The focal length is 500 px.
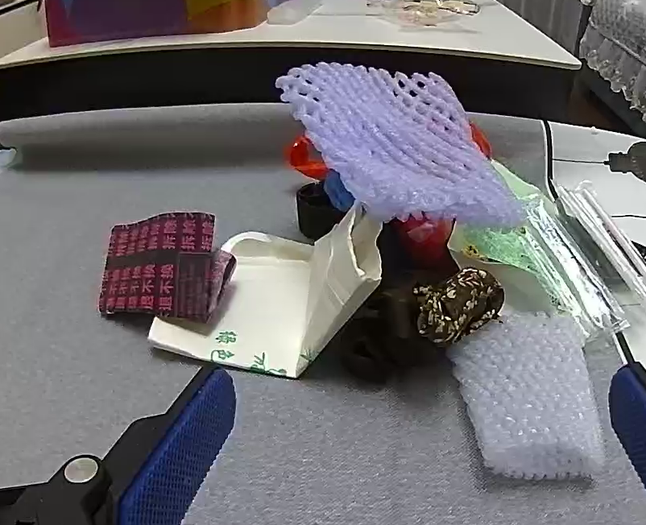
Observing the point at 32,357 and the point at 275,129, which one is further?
the point at 275,129

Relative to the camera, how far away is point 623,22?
3.779 ft

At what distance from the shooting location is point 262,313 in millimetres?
268

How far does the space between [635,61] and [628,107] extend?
0.453ft

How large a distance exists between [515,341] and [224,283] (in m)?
0.16

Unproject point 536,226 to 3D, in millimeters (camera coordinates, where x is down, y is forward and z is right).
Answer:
(-24, 323, 148)

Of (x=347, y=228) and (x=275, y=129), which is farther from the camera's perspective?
(x=275, y=129)

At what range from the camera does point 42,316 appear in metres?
0.27

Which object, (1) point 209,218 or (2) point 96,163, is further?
(2) point 96,163

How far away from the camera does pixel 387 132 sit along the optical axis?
25.0 cm

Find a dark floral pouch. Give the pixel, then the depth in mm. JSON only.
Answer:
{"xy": [457, 306], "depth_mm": 210}

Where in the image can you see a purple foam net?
[392, 145]

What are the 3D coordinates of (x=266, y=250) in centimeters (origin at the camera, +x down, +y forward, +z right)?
(-0.8, 31.0, -3.6)

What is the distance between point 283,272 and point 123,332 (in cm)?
10.2

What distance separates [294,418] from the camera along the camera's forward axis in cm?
21.9

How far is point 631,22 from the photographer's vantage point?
1100mm

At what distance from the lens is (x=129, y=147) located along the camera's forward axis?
41.4cm

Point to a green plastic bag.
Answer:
(505,245)

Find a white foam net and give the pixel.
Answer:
(529, 407)

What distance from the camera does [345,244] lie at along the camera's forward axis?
8.22 inches

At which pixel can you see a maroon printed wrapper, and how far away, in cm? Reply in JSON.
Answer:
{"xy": [163, 270], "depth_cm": 25.5}

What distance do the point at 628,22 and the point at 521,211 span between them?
1.35m

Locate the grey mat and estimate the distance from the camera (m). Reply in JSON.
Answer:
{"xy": [22, 334], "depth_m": 0.258}
